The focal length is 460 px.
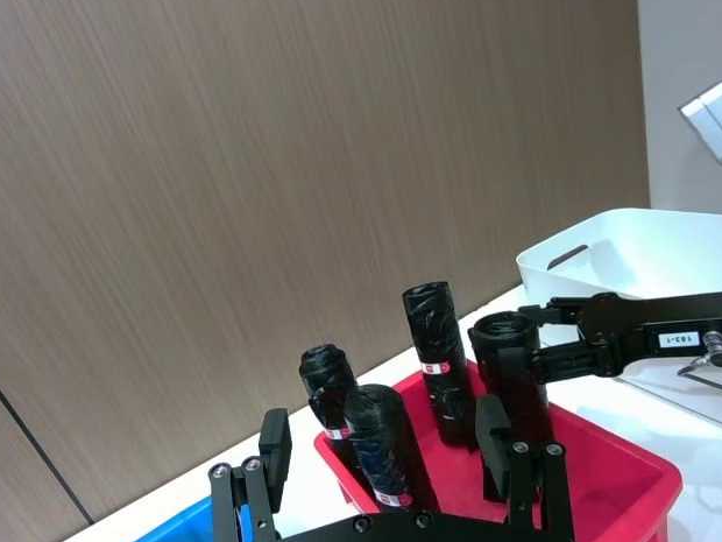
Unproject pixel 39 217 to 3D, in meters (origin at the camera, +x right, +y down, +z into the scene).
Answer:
(-0.312, -0.052, 0.443)

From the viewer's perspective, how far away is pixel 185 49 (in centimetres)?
47.0

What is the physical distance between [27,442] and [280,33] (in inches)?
20.13

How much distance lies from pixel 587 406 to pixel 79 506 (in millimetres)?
560

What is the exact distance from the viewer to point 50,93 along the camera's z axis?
428 mm

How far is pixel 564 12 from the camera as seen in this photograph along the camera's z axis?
673 mm

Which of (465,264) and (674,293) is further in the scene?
(465,264)

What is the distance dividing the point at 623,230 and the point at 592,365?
39.1 cm

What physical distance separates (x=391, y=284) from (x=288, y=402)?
20.9 centimetres

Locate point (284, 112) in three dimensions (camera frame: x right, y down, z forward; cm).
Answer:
(-8.8, -18.2, 52.6)

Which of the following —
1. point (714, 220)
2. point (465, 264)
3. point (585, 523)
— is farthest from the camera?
point (465, 264)

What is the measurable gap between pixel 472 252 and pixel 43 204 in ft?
1.760

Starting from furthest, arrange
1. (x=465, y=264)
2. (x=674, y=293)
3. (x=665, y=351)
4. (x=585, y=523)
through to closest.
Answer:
(x=465, y=264) → (x=674, y=293) → (x=585, y=523) → (x=665, y=351)

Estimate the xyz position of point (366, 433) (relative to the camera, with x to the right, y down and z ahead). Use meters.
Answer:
(0.003, 0.103, 0.293)

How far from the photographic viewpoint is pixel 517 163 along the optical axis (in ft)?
2.272

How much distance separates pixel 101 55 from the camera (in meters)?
0.439

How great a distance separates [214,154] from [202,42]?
0.375ft

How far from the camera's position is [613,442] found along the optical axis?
33.3 centimetres

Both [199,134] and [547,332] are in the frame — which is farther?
[547,332]

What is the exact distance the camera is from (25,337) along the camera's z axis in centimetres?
45.6

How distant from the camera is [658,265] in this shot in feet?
1.926

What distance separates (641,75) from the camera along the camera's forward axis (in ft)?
2.537

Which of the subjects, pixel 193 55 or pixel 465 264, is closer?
pixel 193 55
